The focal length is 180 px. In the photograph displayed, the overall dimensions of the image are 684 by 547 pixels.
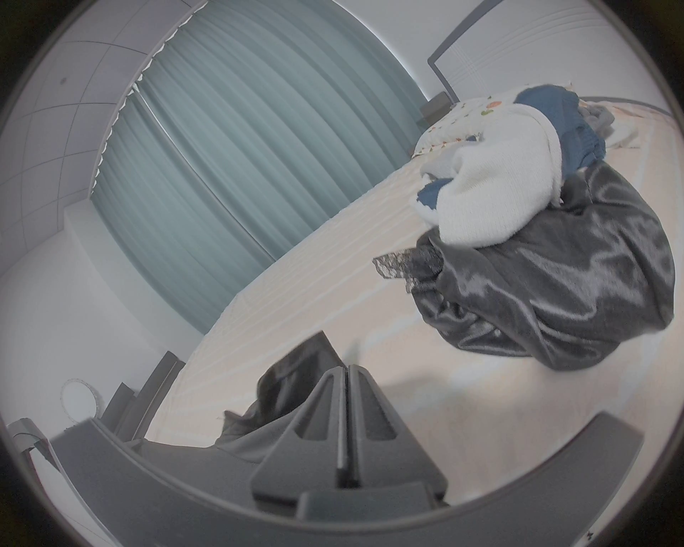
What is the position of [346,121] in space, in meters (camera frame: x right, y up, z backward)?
(0.032, 1.063, -1.069)

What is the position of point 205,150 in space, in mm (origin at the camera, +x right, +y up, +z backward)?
(-1058, 955, -1056)

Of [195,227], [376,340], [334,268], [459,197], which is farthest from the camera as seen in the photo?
[195,227]

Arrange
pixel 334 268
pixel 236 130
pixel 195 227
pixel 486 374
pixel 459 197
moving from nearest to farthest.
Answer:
pixel 486 374, pixel 459 197, pixel 334 268, pixel 236 130, pixel 195 227

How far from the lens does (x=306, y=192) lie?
1286mm

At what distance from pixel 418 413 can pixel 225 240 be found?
1.75 m

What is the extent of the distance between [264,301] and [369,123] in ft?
4.45

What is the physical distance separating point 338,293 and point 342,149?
49.25 inches

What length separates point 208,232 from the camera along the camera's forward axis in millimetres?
1389

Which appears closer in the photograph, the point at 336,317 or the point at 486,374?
the point at 486,374

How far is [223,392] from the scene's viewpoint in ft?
1.00

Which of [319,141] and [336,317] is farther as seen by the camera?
[319,141]

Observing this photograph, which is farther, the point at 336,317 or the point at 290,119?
the point at 290,119

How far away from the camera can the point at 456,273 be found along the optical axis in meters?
0.11

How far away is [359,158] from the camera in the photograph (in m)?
1.20

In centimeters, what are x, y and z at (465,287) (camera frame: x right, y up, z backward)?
(7.9, -0.9, -10.5)

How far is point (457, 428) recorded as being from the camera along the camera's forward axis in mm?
80

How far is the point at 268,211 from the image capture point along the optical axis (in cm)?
133.8

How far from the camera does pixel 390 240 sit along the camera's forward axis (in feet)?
1.06

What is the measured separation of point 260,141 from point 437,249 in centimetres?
148.2

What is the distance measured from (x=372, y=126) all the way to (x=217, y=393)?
1.62 metres

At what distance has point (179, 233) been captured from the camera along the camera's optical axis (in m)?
1.37

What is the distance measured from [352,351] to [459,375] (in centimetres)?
11.0
